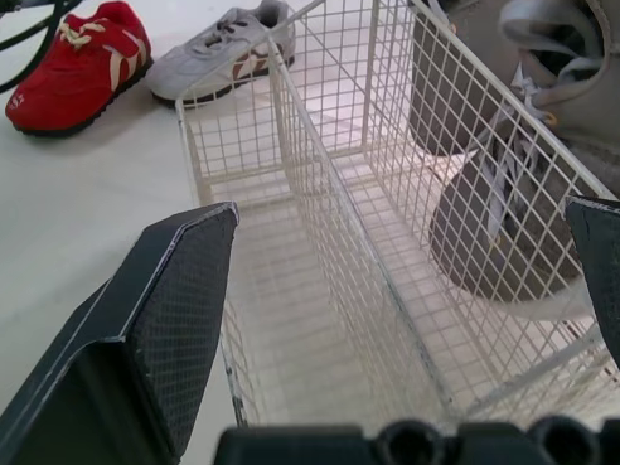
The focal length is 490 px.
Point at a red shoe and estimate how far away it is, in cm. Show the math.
Pixel: (97, 56)
Opposite edges: (15, 126), (137, 17)
Apparent span = sqrt((137 - 15)^2 + (126 - 17)^2) = 164 px
Real span ≈ 15.3 cm
Depth = focal length * real span / apparent span = 490 * 15.3 / 164 = 45.7 cm
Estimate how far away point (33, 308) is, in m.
0.325
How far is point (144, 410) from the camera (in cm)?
6.3
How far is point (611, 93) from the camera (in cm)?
14.0
